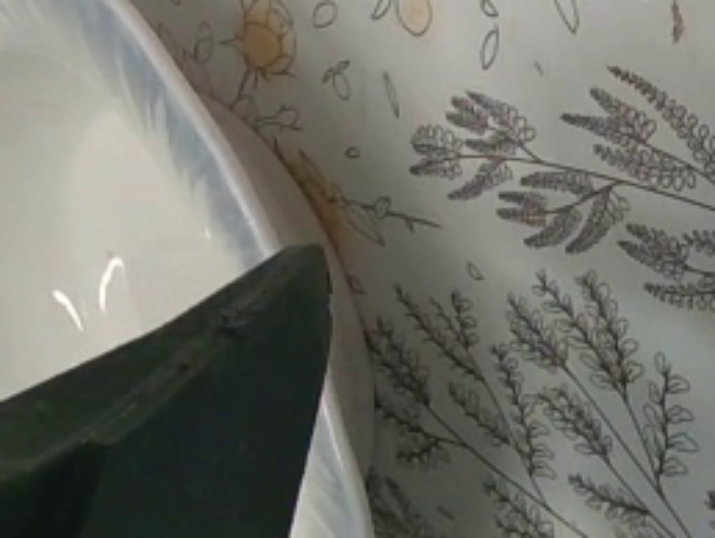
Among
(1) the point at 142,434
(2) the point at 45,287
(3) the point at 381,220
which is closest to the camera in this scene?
(1) the point at 142,434

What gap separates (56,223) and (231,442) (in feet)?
0.649

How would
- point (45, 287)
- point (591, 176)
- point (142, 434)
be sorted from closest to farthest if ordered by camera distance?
point (142, 434) → point (591, 176) → point (45, 287)

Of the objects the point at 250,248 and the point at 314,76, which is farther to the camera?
the point at 314,76

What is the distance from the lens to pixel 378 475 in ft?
0.819

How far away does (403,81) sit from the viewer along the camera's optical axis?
0.197 meters

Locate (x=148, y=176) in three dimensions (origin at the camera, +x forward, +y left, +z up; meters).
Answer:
(0.264, 0.047, 0.022)

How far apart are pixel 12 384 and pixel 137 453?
246 mm

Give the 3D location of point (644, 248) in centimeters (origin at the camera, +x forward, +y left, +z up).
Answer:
(16.7, -4.4, 0.3)

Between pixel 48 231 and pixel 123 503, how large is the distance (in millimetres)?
223

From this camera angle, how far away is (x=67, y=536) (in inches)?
3.20

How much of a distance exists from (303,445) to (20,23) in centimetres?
12.5

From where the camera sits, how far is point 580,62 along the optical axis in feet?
0.536

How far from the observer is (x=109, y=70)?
7.90 inches

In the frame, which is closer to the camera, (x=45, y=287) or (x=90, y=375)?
(x=90, y=375)

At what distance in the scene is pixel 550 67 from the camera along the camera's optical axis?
169 millimetres

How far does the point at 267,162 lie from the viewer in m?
0.228

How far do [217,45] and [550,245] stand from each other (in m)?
0.097

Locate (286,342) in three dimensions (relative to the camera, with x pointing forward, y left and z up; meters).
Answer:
(0.133, 0.008, -0.008)

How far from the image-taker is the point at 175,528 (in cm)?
10.1

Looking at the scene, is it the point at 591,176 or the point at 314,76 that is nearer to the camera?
the point at 591,176

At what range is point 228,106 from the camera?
0.804 feet
